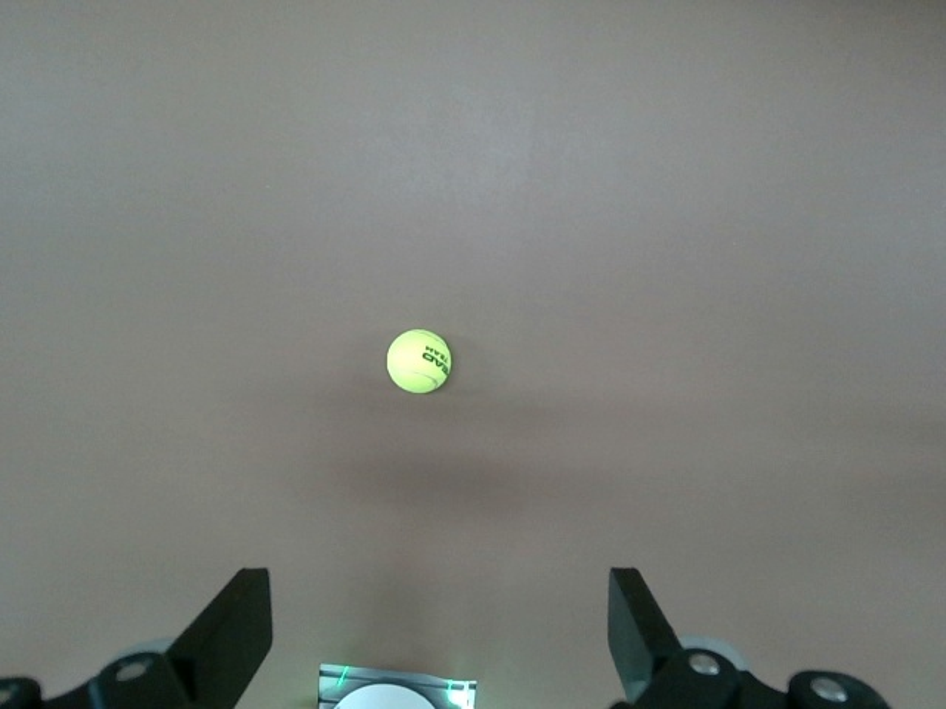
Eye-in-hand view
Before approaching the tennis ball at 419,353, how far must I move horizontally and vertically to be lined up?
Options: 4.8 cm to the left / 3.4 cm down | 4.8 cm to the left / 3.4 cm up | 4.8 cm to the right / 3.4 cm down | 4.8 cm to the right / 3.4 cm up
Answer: 4.8 cm to the left / 3.4 cm up
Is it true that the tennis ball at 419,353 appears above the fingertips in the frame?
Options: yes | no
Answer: yes
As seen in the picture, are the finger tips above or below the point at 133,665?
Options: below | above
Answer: above
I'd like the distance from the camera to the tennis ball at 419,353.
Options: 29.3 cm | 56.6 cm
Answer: 56.6 cm
